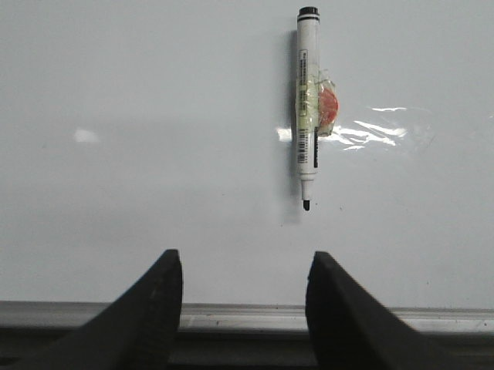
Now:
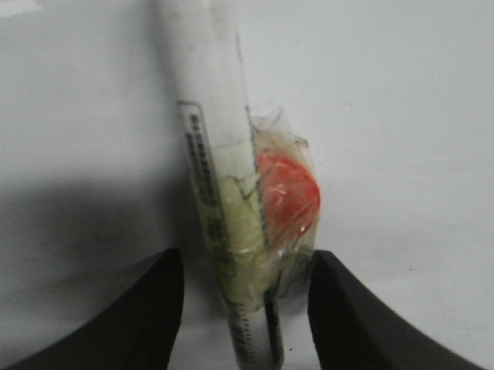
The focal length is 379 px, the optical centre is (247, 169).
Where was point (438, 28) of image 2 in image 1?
[375, 55]
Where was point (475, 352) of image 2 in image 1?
[407, 221]
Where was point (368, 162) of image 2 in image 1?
[352, 101]
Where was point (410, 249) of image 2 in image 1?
[370, 147]
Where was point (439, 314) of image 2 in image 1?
[386, 189]
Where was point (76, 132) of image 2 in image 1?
[247, 74]
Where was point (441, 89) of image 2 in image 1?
[378, 76]
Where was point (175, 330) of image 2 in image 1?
on the gripper
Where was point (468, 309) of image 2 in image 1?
[400, 188]
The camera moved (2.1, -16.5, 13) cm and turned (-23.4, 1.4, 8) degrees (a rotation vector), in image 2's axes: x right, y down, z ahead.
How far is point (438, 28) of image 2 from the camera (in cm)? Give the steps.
Match in image 1: (375, 55)
Lens distortion: small
Corrected for the turn = (375, 55) rotated by (23.4, -1.4, -8) degrees = (363, -171)
Shift in y = -171 - 28 = -199 px
Pixels from centre = -171 - 169 = -340 px
Depth = (focal length × move down - pixels from centre × move ahead) / shift = (379 × (-16.5) - (-340) × 13) / (-199) = (-6253.5 - (-4420)) / (-199) = -1833.5 / (-199) = 9.2 cm
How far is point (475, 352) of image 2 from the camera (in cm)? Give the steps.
Match in image 1: (407, 221)
Lens distortion: small
Corrected for the turn = (407, 221) rotated by (23.4, -1.4, -8) degrees = (397, 41)
Shift in y = 41 - 352 = -311 px
Pixels from centre = 41 - 169 = -128 px
Depth = (focal length × move down - pixels from centre × move ahead) / shift = (379 × (-16.5) - (-128) × 13) / (-311) = (-6253.5 - (-1664)) / (-311) = -4589.5 / (-311) = 14.8 cm
